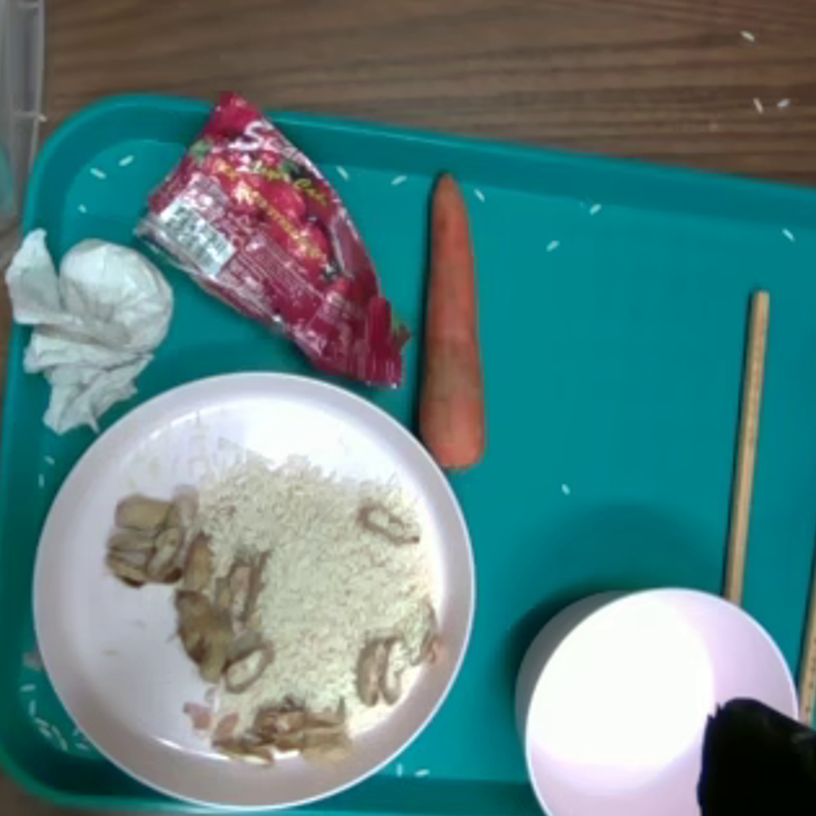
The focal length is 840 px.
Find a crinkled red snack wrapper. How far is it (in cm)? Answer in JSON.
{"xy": [247, 224], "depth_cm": 35.2}
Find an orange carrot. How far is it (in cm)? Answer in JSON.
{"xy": [449, 395], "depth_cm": 35.6}
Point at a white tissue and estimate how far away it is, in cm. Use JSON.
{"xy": [99, 306], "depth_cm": 33.2}
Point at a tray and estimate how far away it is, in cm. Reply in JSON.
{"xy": [628, 249], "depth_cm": 38.9}
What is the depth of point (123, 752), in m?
0.355
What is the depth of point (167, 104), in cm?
35.2
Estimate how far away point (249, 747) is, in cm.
36.7
